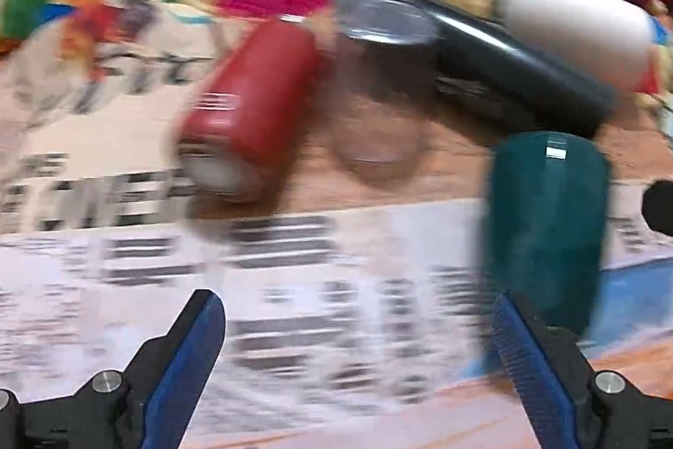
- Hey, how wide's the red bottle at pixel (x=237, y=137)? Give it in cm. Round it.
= 6
